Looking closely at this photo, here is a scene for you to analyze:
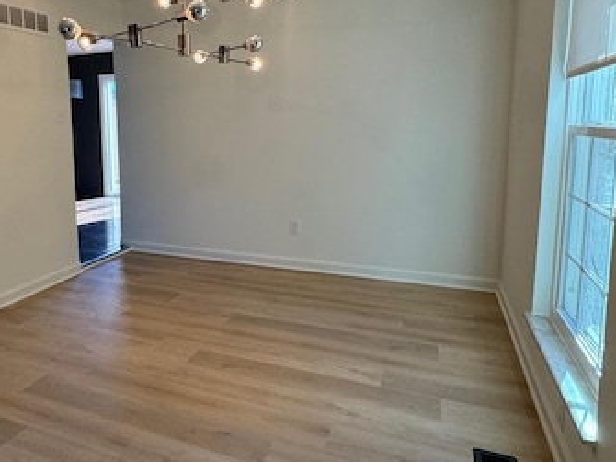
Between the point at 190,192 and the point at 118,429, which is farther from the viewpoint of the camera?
the point at 190,192

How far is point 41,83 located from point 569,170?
3488mm

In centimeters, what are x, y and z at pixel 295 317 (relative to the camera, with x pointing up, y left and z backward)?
(-57, 13, -338)

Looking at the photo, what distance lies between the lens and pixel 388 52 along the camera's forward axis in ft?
12.5

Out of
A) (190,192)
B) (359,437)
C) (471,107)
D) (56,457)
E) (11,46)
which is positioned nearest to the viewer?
(56,457)

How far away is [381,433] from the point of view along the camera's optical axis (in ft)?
7.40

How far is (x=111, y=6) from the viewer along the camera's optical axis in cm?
407

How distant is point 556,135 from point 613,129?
640mm

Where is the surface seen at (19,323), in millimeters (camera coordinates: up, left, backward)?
(-636, 1969, -2965)

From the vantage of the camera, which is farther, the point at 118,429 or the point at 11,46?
the point at 11,46

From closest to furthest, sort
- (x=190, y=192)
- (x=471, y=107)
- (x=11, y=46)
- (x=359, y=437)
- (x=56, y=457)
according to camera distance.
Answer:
(x=56, y=457), (x=359, y=437), (x=11, y=46), (x=471, y=107), (x=190, y=192)

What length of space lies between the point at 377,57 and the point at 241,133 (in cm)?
130

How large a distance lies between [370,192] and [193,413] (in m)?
2.42

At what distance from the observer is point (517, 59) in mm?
3463

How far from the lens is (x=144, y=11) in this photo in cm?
424

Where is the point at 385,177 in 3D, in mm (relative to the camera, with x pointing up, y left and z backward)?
(454, -571, -4055)

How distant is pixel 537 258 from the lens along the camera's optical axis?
9.03ft

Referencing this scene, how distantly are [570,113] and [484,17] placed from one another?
1.49 m

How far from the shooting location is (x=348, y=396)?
2.50m

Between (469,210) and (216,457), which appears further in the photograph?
(469,210)

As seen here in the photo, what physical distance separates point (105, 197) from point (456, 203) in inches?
228

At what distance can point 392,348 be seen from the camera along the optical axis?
302 centimetres

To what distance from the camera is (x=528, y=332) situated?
2.86m
